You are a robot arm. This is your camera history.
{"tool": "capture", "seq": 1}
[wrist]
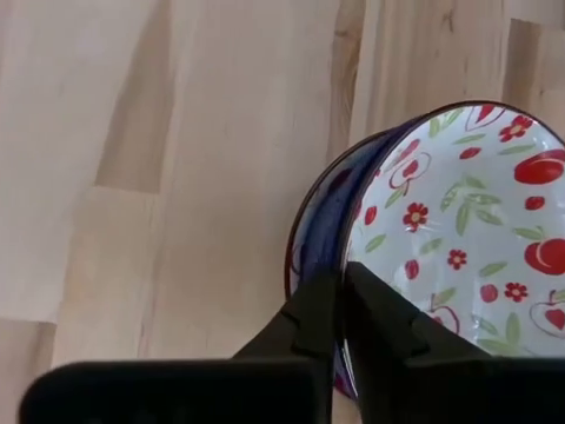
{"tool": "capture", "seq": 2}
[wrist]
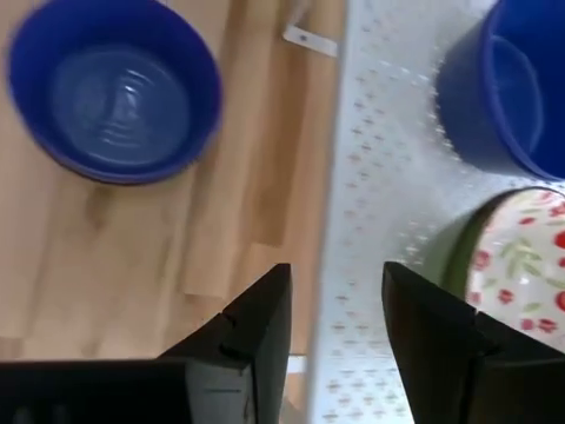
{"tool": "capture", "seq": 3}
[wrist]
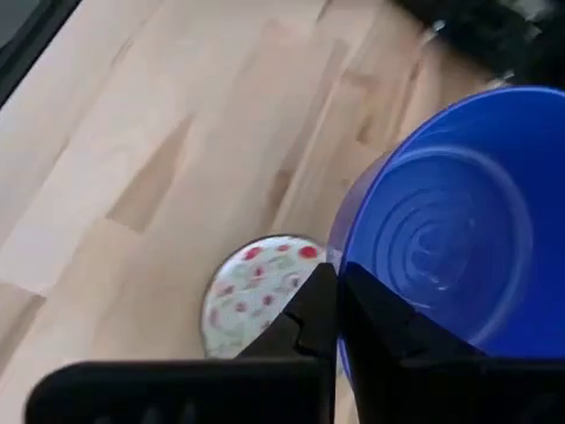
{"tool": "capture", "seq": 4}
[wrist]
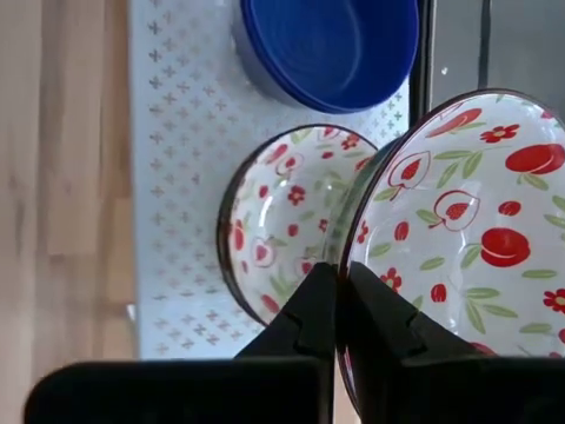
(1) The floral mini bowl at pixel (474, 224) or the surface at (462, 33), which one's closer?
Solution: the floral mini bowl at pixel (474, 224)
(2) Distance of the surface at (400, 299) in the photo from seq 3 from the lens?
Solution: 7.8 centimeters
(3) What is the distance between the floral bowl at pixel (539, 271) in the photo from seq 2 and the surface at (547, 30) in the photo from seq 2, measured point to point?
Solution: 16.1 centimeters
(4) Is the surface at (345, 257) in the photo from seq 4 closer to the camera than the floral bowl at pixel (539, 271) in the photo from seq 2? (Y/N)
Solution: Y
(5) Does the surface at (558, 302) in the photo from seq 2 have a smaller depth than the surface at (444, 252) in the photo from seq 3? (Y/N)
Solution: N
